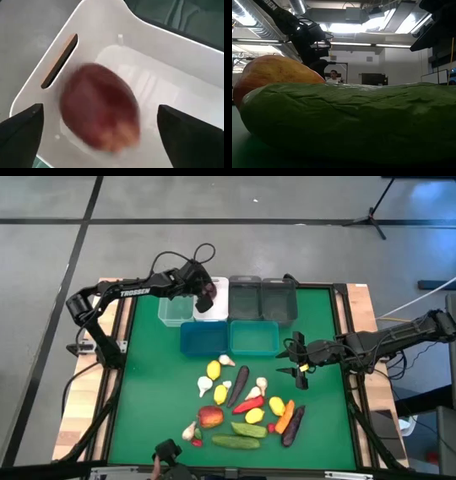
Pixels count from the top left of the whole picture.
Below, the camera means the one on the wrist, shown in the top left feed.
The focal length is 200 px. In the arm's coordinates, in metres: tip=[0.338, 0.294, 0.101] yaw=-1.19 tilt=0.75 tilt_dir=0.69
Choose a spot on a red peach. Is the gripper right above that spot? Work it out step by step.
Red peach: pixel (100, 107)
Going straight down, the gripper lands at: (115, 123)
Gap right in the image ≈ -0.011 m
Gap up in the image ≈ 0.013 m
Image right, in the arm's axes = (cos(yaw), sin(yaw)) = (cos(-1.19), sin(-1.19)) = (0.372, -0.928)
Image up, in the arm's axes = (-sin(yaw), cos(yaw)) = (0.928, 0.372)
Move = gap right × image right + gap up × image up = -0.011 × (0.372, -0.928) + 0.013 × (0.928, 0.372) = (0.008, 0.015) m
Target = tip + move = (0.338, 0.294) + (0.008, 0.015) = (0.346, 0.309) m
Distance to move = √(0.008² + 0.015²) = 0.017 m
Lined up (within 0.02 m)? 0.017 < 0.02, so yes
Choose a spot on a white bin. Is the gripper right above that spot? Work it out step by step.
White bin: pixel (89, 7)
Going straight down, the gripper lands at: (115, 123)
Gap right in the image ≈ -0.014 m
Gap up in the image ≈ 0.097 m
Image right, in the arm's axes = (cos(yaw), sin(yaw)) = (cos(-1.19), sin(-1.19)) = (0.372, -0.928)
Image up, in the arm's axes = (-sin(yaw), cos(yaw)) = (0.928, 0.372)
Move = gap right × image right + gap up × image up = -0.014 × (0.372, -0.928) + 0.097 × (0.928, 0.372) = (0.085, 0.049) m
Target = tip + move = (0.338, 0.294) + (0.085, 0.049) = (0.423, 0.343) m
Distance to move = √(0.085² + 0.049²) = 0.098 m
Lined up (within 0.02 m)? 0.098 ≥ 0.02, so no
